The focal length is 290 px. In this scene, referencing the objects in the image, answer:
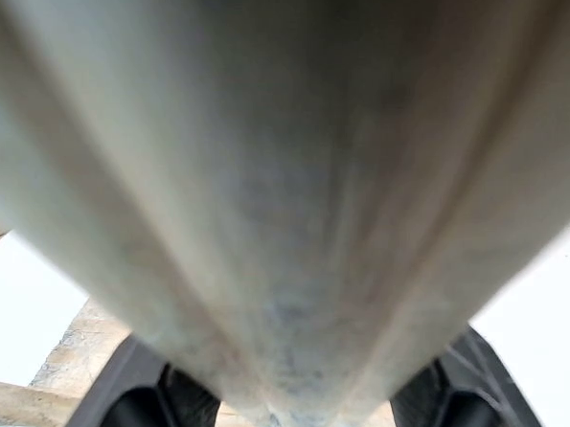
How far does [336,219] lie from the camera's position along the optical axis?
51mm

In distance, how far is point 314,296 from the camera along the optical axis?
58 mm

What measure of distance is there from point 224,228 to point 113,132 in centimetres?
2.5

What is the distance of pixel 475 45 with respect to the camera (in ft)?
0.13

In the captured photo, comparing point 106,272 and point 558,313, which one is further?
point 558,313

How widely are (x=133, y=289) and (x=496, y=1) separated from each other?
0.256 ft

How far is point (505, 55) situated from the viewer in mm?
40

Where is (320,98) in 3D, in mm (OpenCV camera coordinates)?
(5, -17, 43)

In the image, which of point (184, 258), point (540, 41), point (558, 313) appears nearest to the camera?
point (540, 41)

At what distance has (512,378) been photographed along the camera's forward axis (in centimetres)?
5.2

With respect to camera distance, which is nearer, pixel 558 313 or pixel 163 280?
pixel 163 280

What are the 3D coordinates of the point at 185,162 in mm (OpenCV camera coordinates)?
(-17, -9, 51)

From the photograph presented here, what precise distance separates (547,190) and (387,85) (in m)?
0.03

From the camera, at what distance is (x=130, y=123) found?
5.1 centimetres

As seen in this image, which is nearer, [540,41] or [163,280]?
[540,41]

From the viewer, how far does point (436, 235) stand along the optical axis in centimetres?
5.2

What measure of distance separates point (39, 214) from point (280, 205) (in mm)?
61

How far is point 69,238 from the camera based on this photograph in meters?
0.07

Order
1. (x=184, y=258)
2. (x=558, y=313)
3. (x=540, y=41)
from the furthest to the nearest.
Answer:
(x=558, y=313)
(x=184, y=258)
(x=540, y=41)

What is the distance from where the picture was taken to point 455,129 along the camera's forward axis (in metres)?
0.04

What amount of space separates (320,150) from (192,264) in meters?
0.04

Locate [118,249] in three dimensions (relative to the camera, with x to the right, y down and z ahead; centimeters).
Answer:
(-3.4, 0.8, 6.1)
